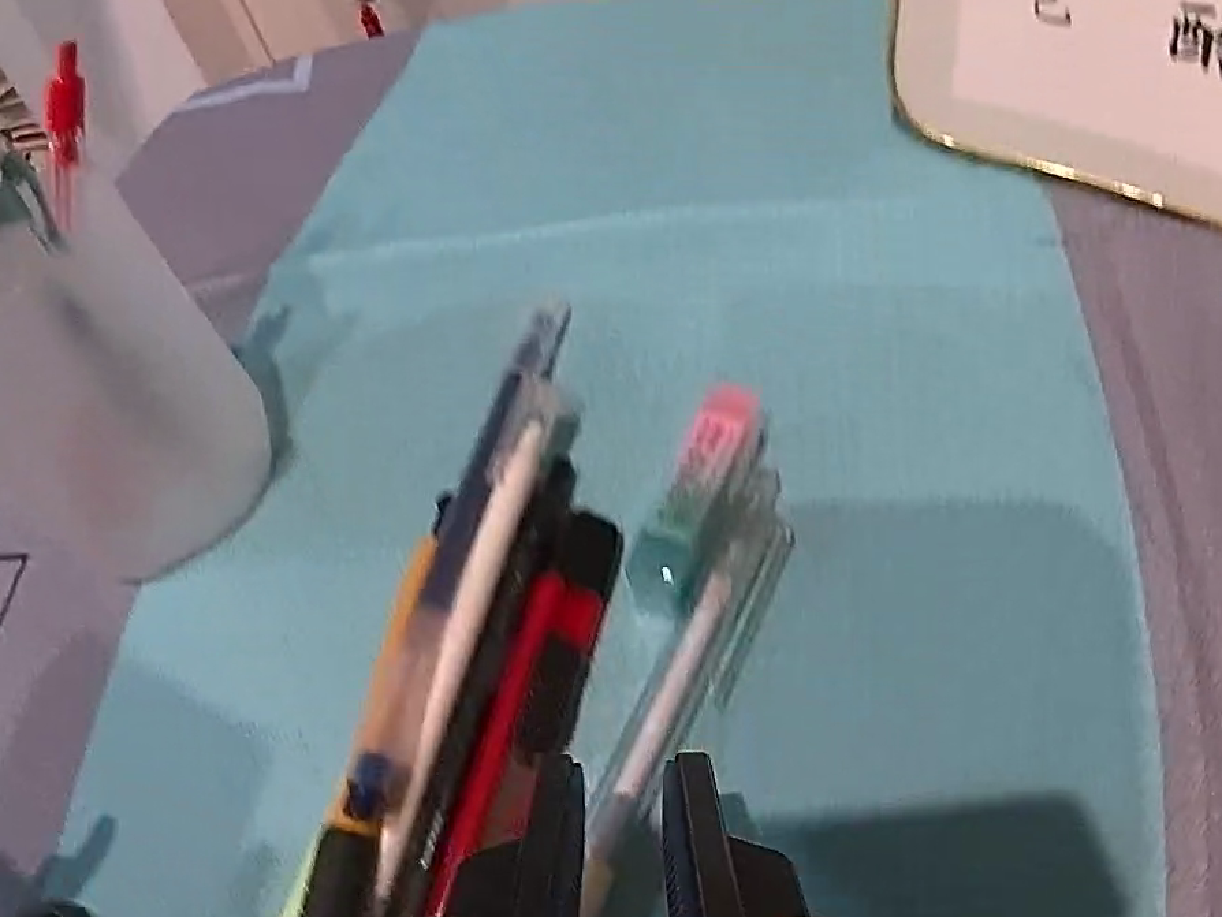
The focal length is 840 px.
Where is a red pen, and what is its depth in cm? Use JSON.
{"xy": [544, 679], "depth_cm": 16.5}
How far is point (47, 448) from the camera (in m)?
0.162
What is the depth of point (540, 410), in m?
0.198
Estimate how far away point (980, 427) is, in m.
0.182
